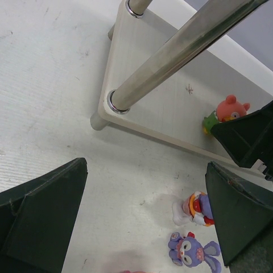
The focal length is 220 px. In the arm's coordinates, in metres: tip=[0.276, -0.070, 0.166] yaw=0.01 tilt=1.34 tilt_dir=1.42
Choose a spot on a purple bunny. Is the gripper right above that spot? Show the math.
Purple bunny: at (191, 250)
Spot straight below the gripper: (73, 193)
Offset right in the picture ≈ 0.143 m
Offset up in the picture ≈ -0.061 m
Picture right, in the arm's axes = (cos(yaw), sin(yaw)) = (cos(0.01), sin(0.01)) = (1.000, 0.010)
Picture up, in the arm's axes = (-sin(yaw), cos(yaw)) = (-0.010, 1.000)
Move = offset right * picture right + offset up * picture up = 0.143 * (1.000, 0.010) + (-0.061) * (-0.010, 1.000) = (0.144, -0.060) m
Target = tip + move = (0.276, -0.070) + (0.144, -0.060) = (0.420, -0.130) m
Length of the move = sqrt(0.144^2 + (-0.060)^2) = 0.156 m
Lined up (within 0.02 m)? 0.156 >= 0.02, so no
